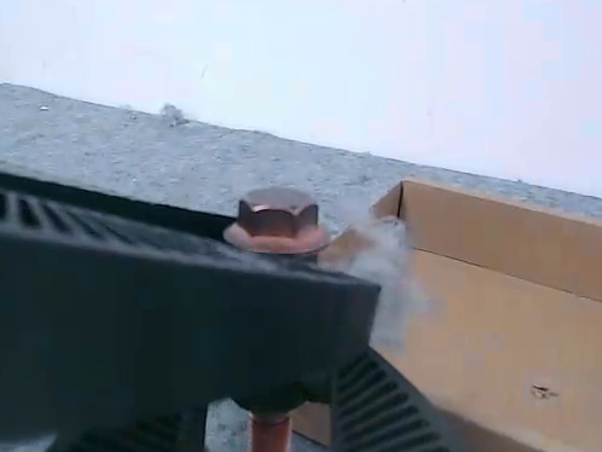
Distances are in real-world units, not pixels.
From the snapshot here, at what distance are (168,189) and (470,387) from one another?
11.47 inches

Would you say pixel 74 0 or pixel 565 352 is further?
pixel 74 0

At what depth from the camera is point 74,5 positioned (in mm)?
624

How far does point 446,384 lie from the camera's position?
9.36 inches

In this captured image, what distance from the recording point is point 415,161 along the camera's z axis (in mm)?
522

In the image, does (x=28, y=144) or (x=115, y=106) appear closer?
(x=28, y=144)

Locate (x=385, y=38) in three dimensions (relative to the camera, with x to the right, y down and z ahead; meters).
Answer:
(0.076, -0.170, 0.490)

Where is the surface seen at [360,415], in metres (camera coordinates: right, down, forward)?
(0.011, 0.034, 0.098)

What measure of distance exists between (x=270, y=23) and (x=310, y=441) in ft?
1.42

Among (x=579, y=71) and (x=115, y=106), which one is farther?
(x=115, y=106)

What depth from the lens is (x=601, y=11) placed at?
0.41 m

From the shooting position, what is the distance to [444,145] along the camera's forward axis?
505mm

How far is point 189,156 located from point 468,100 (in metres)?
0.26

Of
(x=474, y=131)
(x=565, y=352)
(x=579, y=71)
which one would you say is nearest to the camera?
(x=565, y=352)

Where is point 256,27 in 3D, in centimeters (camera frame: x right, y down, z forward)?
(-4.4, -19.9, 54.1)

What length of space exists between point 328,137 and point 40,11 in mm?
389

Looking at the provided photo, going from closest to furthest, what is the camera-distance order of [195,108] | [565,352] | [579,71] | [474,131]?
[565,352]
[579,71]
[474,131]
[195,108]

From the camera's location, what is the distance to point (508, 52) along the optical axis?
0.45 meters

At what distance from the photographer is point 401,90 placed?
503 millimetres

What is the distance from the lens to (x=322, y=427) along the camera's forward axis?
0.20 meters

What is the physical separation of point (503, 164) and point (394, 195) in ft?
0.67

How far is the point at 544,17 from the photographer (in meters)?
0.43

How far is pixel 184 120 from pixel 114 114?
0.08 m
